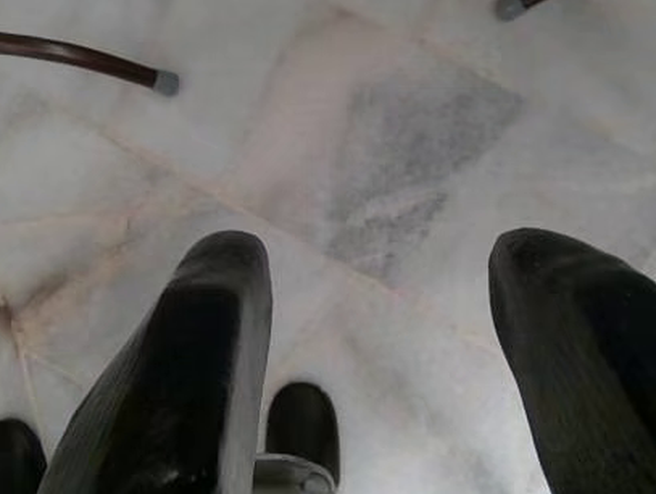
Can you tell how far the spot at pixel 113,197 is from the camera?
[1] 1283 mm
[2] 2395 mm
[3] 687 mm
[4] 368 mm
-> [3] 687 mm
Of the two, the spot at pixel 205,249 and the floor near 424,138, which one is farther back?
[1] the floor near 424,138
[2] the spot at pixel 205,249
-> [1] the floor near 424,138
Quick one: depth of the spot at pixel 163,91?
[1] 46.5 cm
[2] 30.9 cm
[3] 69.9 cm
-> [3] 69.9 cm
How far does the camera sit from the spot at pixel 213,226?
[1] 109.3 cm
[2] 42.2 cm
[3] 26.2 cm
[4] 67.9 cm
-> [4] 67.9 cm
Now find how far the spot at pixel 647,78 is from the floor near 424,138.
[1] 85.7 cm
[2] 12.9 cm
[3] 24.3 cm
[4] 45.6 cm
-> [3] 24.3 cm
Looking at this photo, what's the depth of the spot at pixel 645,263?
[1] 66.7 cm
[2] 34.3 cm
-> [1] 66.7 cm
